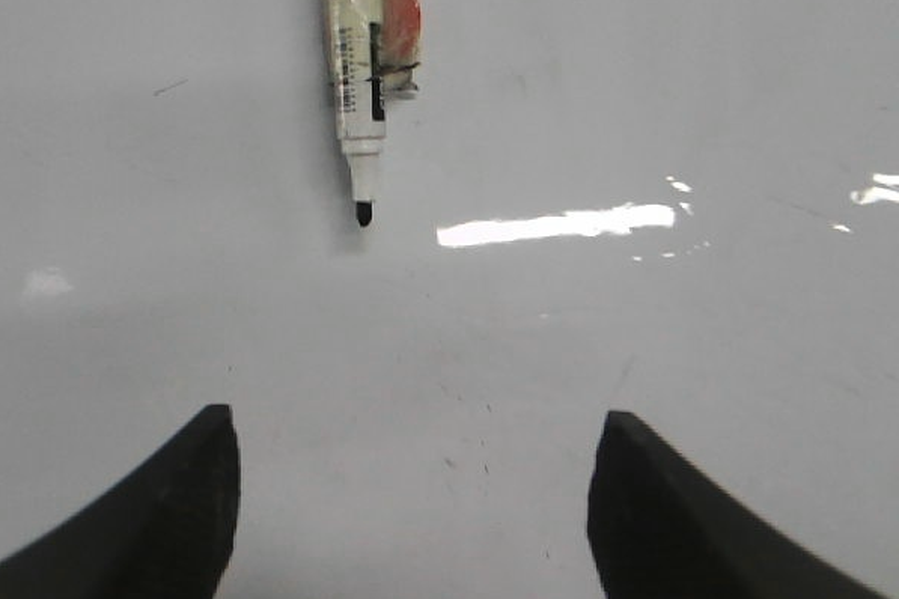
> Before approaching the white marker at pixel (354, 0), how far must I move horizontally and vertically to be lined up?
left 1.6 cm, up 6.4 cm
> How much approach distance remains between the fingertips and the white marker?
about 12.4 cm
